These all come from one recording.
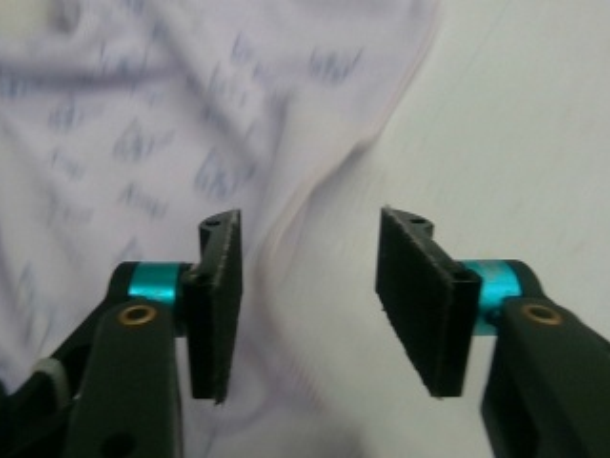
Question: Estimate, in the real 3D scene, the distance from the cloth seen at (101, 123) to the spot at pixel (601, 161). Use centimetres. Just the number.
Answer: 25.3

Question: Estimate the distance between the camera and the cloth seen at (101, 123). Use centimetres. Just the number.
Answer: 22.7

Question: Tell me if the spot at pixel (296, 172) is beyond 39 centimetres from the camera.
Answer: nope

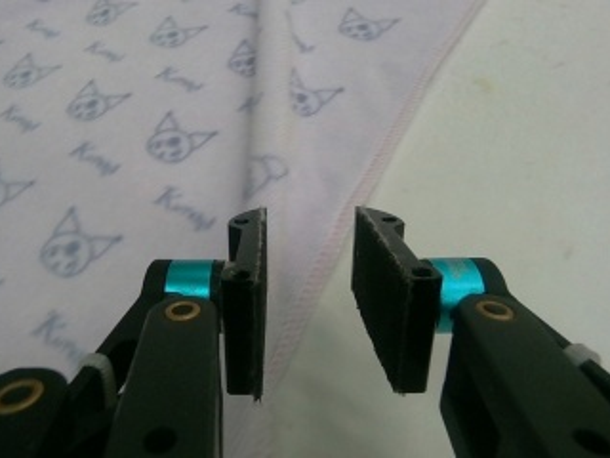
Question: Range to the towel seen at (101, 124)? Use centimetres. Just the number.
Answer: 18.5

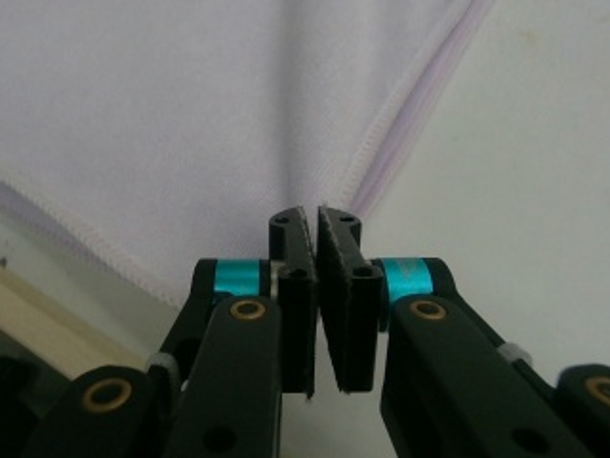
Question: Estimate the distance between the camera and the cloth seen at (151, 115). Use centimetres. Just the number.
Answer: 16.5

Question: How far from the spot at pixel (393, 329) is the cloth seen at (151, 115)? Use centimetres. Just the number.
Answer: 13.7

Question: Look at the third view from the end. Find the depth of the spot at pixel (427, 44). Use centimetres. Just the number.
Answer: 25.6

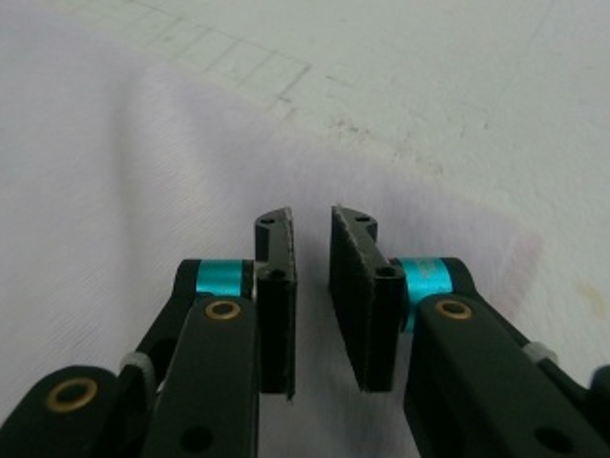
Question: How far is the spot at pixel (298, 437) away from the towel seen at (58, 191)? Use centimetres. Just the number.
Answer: 12.1

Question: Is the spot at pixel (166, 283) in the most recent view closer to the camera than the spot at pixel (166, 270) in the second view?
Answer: nope

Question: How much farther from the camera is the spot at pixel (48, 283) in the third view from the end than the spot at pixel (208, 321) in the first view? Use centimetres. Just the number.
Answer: 6.9

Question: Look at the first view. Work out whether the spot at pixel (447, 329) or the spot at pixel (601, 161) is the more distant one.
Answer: spot at pixel (601, 161)

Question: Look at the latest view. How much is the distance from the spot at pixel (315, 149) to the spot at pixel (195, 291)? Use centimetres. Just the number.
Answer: 9.2

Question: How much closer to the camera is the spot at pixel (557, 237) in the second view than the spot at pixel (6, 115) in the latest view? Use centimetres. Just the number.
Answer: 2.5

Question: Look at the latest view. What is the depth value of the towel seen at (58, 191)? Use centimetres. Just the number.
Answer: 14.8

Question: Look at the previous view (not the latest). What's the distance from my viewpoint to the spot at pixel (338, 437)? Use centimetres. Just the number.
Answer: 11.3

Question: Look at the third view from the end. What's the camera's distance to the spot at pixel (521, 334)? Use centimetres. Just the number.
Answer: 6.5

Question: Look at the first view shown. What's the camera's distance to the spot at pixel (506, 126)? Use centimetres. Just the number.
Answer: 21.4

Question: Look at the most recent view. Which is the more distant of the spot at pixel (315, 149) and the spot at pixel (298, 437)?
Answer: spot at pixel (315, 149)

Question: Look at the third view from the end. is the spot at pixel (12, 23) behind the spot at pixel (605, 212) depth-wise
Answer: yep

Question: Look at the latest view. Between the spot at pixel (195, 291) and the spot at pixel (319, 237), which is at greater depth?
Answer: spot at pixel (319, 237)

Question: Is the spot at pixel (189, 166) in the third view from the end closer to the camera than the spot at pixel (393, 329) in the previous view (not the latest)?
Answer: nope

